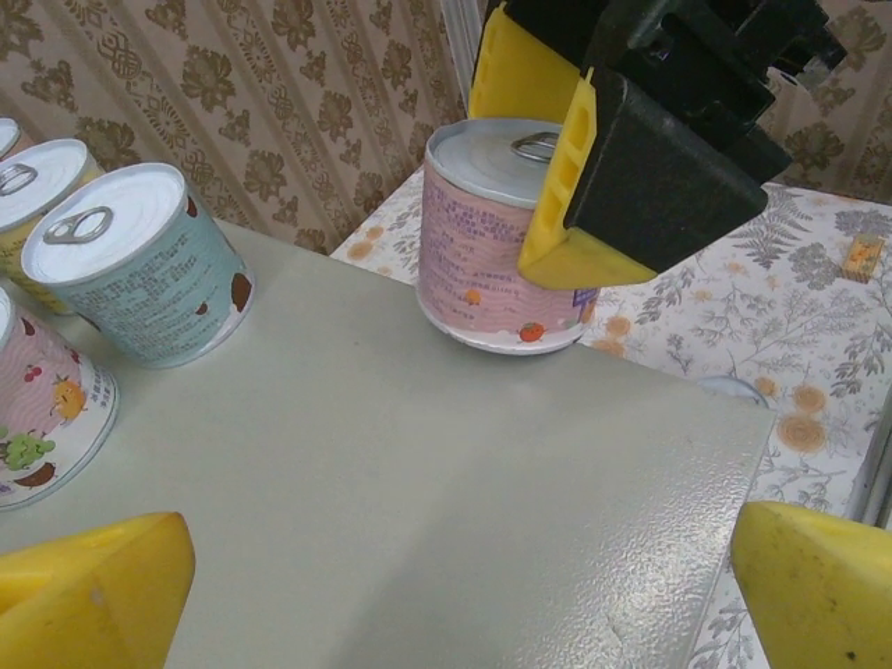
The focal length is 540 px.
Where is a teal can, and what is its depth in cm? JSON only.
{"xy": [131, 251], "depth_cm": 21.3}
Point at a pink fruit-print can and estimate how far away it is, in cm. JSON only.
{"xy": [488, 163], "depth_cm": 18.3}
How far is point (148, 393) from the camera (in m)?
0.251
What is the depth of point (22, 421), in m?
0.209
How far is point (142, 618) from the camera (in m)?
0.081
